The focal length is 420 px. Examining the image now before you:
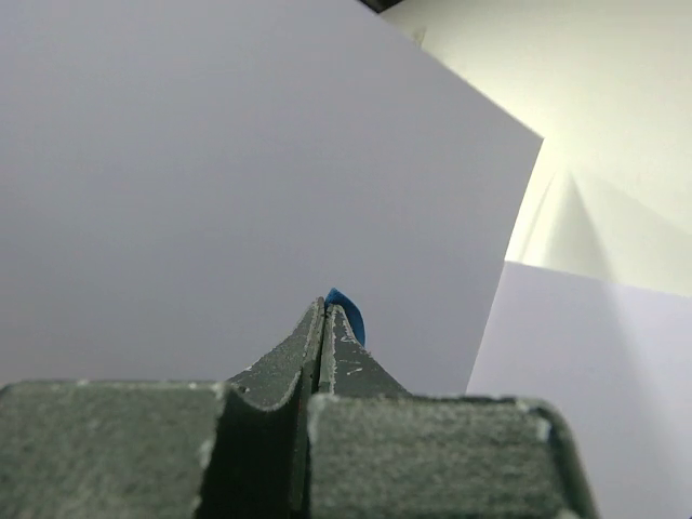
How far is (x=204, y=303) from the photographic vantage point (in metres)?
0.694

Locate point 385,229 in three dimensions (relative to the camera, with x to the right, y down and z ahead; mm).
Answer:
(81, -64, 837)

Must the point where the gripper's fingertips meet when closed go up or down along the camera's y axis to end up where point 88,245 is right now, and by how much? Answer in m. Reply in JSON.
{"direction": "up", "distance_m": 0.041}

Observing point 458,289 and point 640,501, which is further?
point 458,289

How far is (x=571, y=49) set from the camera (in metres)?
1.144

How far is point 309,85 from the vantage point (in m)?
0.711

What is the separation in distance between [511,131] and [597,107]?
0.936 ft

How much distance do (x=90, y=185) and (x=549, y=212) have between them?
1000 mm

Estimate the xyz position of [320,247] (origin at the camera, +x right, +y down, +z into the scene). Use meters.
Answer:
(-0.044, -0.028, 0.776)

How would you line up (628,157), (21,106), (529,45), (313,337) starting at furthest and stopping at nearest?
(529,45)
(628,157)
(21,106)
(313,337)

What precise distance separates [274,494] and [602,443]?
2.921ft

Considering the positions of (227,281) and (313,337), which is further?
(227,281)

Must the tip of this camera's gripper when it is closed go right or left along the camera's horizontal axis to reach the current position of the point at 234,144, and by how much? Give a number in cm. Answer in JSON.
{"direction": "left", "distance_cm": 16.9}

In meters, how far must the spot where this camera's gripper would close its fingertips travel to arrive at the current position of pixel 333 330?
0.036

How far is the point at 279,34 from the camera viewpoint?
67.3cm

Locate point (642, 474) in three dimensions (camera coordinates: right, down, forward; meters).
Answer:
(0.493, 0.350, 0.691)

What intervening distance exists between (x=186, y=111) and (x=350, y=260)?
1.245 ft

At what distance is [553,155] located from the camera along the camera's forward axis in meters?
1.104

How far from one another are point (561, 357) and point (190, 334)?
71.7cm

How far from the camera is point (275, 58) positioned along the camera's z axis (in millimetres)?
677

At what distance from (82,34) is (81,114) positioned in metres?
0.103

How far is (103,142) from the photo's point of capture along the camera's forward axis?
1.925ft

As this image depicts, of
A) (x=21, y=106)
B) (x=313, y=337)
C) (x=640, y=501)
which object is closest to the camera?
(x=313, y=337)

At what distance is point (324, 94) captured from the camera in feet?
2.382

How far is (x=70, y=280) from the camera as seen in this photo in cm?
59.8

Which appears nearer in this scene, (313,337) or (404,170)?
(313,337)

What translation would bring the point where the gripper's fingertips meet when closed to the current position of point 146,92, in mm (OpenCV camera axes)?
(-278, -261, 452)
